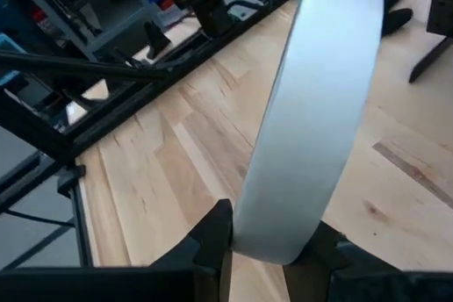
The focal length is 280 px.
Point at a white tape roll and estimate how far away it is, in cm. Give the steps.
Position in the image: (312, 118)
Edge pixels: (265, 112), (353, 140)
Span in the image = √((353 − 265)² + (140 − 112)²) = 92 px
Actual span ≈ 2.0 cm
Depth = focal length × actual span / span in the image = 280 × 2.0 / 92 = 6.1 cm
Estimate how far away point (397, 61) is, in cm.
35.4
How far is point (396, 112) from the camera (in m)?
0.32
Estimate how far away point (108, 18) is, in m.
2.25
